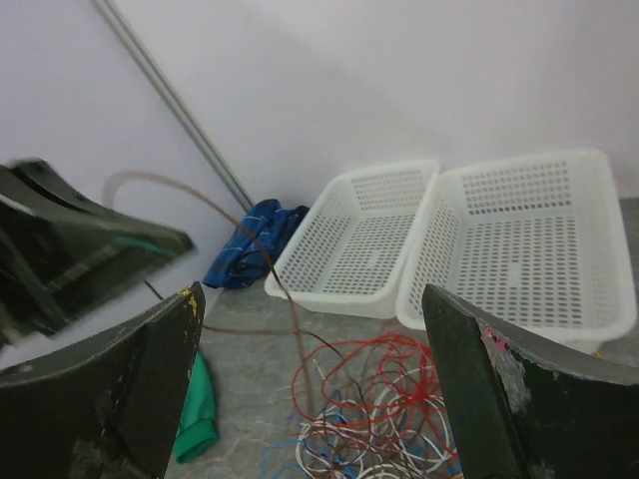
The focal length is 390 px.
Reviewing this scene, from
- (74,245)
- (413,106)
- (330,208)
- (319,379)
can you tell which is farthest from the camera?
(330,208)

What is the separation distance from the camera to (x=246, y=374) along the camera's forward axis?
727 mm

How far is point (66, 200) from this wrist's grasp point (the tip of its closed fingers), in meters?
0.17

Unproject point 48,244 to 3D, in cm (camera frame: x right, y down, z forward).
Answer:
(-14.9, 0.2, 21.4)

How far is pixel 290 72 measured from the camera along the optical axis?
75.7 cm

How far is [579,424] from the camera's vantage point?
0.06 meters

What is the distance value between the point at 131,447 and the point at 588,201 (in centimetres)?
70.3

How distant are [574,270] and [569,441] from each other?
0.60 m

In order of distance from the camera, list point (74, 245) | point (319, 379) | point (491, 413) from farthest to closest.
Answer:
point (319, 379) → point (74, 245) → point (491, 413)

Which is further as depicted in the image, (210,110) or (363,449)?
(210,110)

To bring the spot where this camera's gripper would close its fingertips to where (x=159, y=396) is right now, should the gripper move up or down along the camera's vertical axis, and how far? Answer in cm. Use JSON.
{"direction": "down", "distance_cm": 2.3}

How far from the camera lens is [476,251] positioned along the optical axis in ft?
2.22

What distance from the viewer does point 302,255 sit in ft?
2.58

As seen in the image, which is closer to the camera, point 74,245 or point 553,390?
point 553,390

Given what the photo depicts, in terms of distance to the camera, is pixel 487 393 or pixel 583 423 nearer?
pixel 583 423

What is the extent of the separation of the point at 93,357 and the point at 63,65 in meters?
0.89

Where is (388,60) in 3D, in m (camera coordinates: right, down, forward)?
(0.120, -0.305, 0.657)

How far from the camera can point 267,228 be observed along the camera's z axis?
0.94 m

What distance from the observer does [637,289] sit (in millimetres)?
512

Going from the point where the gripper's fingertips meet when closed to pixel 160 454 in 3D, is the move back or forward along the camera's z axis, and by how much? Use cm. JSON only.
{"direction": "back", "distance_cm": 4.1}

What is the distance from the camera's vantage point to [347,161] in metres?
0.86

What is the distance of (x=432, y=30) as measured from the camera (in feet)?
1.95

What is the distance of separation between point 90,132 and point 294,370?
63.1 cm

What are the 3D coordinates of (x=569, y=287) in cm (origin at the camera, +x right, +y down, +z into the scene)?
(35.8, 6.7, 54.9)

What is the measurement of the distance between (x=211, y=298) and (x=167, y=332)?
86.3 centimetres

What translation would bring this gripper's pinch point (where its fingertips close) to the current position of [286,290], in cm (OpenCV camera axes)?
(-5.3, 6.6, 52.5)

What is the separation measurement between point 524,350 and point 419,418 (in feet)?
1.63
